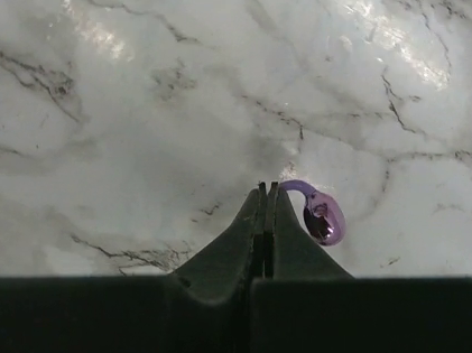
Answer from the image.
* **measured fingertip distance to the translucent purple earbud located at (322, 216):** 1.7 inches
